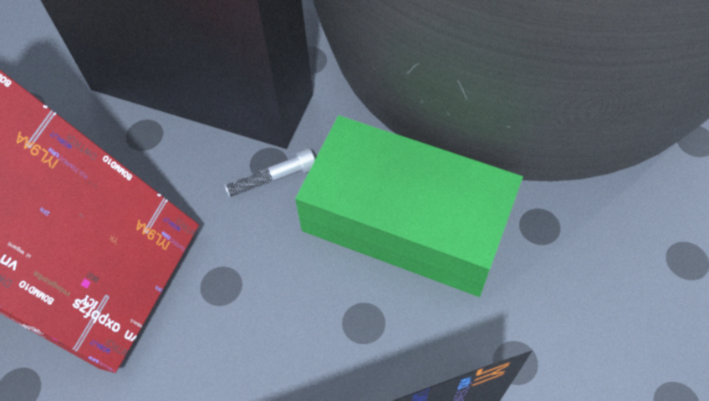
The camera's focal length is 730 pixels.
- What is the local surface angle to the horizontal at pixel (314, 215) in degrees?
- 90 deg.
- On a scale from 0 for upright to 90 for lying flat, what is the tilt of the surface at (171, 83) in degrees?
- 0 deg.
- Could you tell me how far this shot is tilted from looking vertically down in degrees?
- 28 deg.
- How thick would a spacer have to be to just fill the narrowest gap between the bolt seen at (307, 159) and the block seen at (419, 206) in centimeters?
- 0.5 centimetres.
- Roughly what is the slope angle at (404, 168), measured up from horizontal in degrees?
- 0 deg.
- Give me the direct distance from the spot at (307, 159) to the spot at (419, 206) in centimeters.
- 5.7 centimetres.
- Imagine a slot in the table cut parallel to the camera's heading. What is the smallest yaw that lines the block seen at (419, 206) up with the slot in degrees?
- 65 deg.
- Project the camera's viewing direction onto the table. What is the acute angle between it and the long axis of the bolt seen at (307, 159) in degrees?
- 69 deg.
